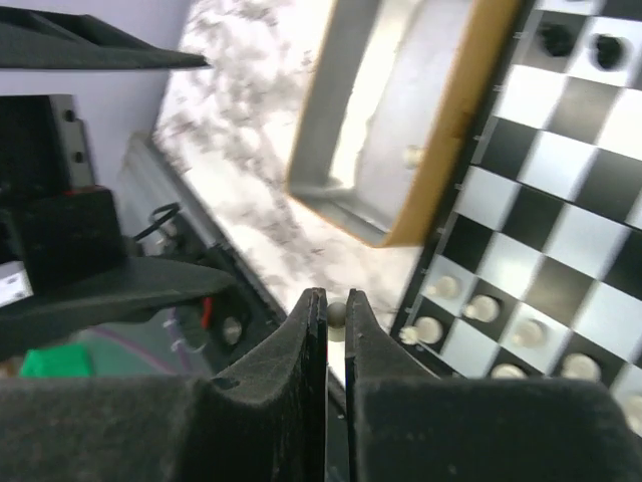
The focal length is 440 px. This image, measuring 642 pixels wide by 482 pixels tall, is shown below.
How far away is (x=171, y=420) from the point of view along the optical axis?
1.27 inches

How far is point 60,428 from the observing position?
0.033 metres

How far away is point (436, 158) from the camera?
0.887 feet

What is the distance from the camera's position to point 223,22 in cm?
50.8

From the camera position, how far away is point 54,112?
0.212 metres

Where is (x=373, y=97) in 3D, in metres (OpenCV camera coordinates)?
(0.043, -0.114, 0.346)

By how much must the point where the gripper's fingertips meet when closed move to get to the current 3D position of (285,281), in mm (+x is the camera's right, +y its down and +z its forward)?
(-41, 20, 286)

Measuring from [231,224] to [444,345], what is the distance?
0.296 metres

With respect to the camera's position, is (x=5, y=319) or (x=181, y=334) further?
(x=181, y=334)

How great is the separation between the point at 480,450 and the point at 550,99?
25.8cm

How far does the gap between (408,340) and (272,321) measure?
0.183 m

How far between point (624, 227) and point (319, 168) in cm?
23.2

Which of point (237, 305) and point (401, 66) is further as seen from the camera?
point (237, 305)

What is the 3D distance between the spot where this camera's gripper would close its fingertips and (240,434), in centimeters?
10.8

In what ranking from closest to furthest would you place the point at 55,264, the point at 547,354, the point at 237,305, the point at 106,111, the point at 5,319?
the point at 5,319
the point at 55,264
the point at 547,354
the point at 237,305
the point at 106,111

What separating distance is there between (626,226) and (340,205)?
218 mm

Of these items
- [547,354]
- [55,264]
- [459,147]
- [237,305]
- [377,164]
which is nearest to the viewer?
[55,264]

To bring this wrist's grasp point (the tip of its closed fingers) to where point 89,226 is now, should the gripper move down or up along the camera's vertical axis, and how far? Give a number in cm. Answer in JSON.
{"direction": "up", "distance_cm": 2.7}

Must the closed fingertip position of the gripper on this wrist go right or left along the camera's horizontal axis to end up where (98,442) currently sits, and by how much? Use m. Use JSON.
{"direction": "left", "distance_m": 0.022}

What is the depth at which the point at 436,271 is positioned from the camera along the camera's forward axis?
0.961 ft

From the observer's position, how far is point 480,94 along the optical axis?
0.876 feet

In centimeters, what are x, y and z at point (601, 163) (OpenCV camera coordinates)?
(14.9, -4.1, 21.9)

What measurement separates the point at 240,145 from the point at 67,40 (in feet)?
1.077

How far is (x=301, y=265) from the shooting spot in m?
0.418

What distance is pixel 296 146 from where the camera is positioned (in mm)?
347

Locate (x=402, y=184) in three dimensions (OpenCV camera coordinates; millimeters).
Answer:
(63, -43, 328)

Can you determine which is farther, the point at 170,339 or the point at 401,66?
the point at 170,339
